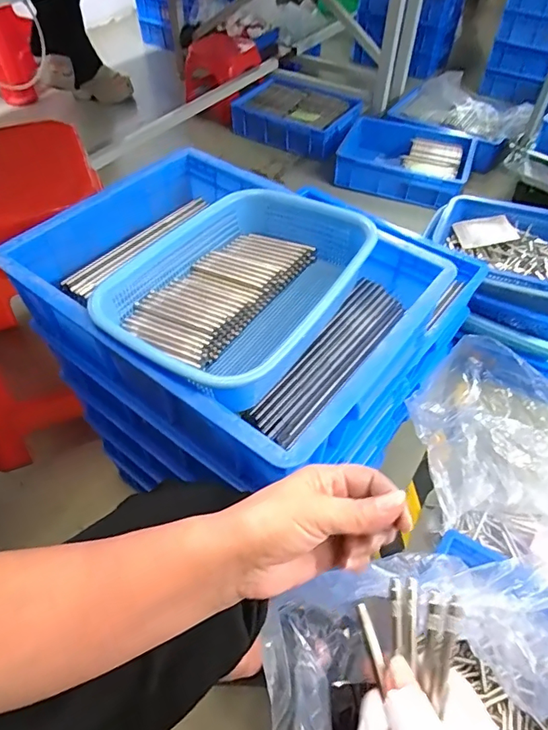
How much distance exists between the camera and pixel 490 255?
0.94 metres

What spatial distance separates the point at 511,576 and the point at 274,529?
360mm

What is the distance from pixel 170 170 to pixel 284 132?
4.033ft

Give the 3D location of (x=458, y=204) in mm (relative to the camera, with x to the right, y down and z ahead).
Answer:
(400, -348, 1008)

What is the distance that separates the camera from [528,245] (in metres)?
0.95

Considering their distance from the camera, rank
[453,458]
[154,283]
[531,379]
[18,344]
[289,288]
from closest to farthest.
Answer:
[154,283] < [289,288] < [453,458] < [531,379] < [18,344]

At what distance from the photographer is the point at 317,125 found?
1690mm

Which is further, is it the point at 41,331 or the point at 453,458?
the point at 453,458

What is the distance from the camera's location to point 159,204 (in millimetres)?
634

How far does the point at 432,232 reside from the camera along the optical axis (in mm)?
1001

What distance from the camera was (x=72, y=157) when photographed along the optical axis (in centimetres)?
78.6

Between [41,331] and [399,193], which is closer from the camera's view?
[41,331]

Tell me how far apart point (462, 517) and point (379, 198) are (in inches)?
41.12

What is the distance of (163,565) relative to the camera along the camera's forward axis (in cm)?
28.5

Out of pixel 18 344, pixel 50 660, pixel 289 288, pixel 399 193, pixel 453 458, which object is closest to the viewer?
pixel 50 660

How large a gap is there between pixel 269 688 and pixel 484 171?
1624 mm

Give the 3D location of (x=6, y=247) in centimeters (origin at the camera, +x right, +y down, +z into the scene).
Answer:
(-28.4, -12.5, 49.6)

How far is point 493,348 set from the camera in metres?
0.95

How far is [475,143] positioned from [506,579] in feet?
4.73

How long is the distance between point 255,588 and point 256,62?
1.98 metres

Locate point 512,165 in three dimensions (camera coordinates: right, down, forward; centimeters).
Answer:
(69.2, -57.9, 135.0)

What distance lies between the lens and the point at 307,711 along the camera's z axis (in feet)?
1.89

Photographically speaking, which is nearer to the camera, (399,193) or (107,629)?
(107,629)
